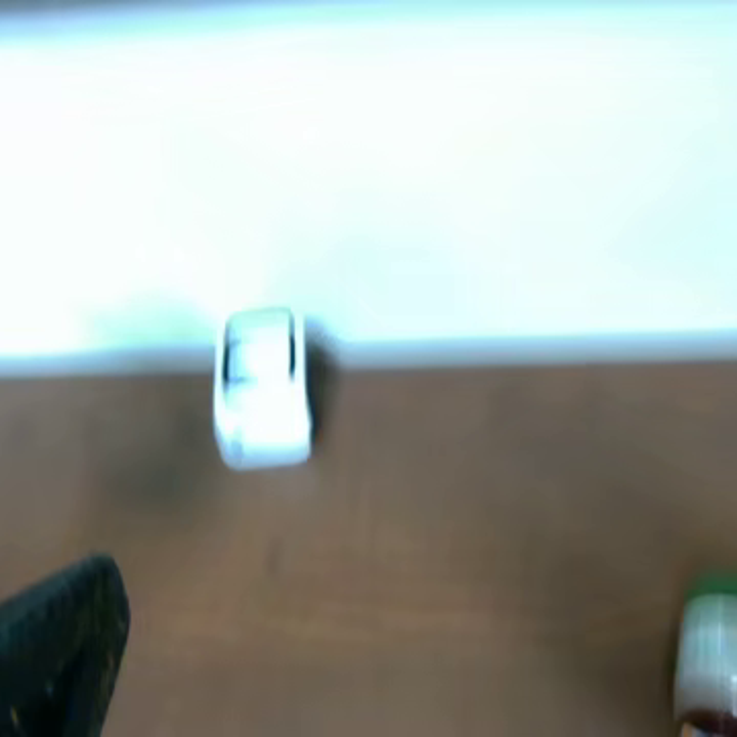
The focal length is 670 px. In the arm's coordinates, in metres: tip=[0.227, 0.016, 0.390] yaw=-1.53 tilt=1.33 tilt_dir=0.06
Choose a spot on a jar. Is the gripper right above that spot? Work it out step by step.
Jar: at (729, 684)
Spot straight below the gripper: below the picture
Offset right in the picture ≈ 0.146 m
Offset up in the picture ≈ 0.145 m
Picture right, in the arm's axes = (cos(yaw), sin(yaw)) = (cos(-1.53), sin(-1.53)) = (0.041, -0.999)
Picture up, in the arm's axes = (-sin(yaw), cos(yaw)) = (0.999, 0.041)
Move = offset right * picture right + offset up * picture up = 0.146 * (0.041, -0.999) + 0.145 * (0.999, 0.041) = (0.151, -0.140) m
Goal = tip + move = (0.227, 0.016) + (0.151, -0.140) = (0.378, -0.124) m
Length of the move = sqrt(0.151^2 + (-0.140)^2) = 0.206 m
Lined up (within 0.02 m)? 0.206 >= 0.02, so no
